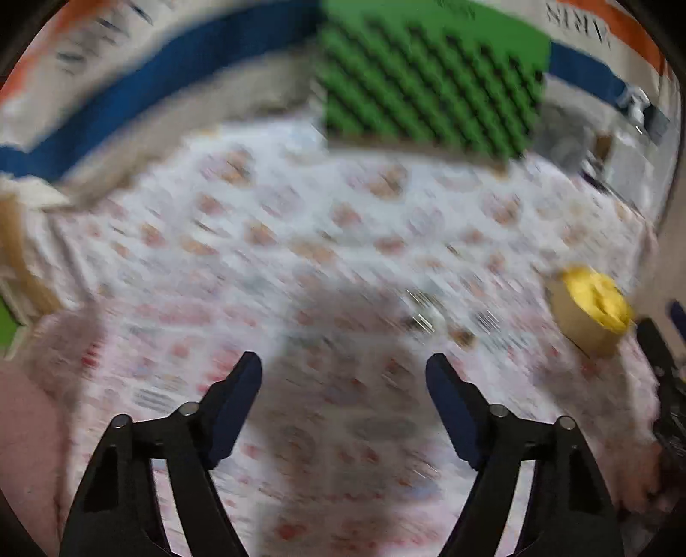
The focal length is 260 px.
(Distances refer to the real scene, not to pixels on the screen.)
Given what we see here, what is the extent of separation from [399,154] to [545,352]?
0.224 m

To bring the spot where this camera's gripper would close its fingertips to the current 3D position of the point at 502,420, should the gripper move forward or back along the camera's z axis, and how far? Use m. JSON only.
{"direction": "back", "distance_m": 0.066}

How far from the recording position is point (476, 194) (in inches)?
8.77

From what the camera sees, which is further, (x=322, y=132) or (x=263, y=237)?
(x=263, y=237)

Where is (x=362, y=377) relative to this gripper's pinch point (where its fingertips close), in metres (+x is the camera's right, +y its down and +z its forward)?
(0.014, 0.027, 0.039)

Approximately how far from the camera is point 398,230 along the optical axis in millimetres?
255

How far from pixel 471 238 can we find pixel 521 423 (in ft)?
0.774

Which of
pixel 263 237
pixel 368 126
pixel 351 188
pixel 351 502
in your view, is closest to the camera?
pixel 351 502

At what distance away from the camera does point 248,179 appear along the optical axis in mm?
214

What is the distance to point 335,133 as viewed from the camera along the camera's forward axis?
0.190 m

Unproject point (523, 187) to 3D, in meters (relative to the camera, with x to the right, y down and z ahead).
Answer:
(0.191, -0.104, 0.213)

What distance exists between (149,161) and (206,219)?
3.60 inches

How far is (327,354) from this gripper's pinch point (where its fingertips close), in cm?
5.3

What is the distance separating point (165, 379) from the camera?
0.514 ft

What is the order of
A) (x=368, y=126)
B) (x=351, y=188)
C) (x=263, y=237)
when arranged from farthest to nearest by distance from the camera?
(x=263, y=237), (x=351, y=188), (x=368, y=126)

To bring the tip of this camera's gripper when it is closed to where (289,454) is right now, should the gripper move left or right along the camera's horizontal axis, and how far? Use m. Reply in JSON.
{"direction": "left", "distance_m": 0.030}

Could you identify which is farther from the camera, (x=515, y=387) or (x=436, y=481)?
(x=515, y=387)

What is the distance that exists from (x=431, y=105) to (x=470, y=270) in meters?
0.181

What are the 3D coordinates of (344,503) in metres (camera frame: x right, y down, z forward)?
(0.001, 0.119, 0.108)

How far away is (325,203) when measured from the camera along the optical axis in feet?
0.761

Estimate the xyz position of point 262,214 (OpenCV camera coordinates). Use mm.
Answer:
(-76, -69, 238)

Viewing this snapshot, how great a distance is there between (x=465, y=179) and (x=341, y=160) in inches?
4.61

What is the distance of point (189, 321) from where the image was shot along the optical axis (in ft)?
0.657

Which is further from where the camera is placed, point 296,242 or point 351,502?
point 296,242

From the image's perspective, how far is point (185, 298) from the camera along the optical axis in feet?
0.724

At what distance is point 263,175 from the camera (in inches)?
8.36

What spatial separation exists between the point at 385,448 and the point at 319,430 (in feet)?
0.135
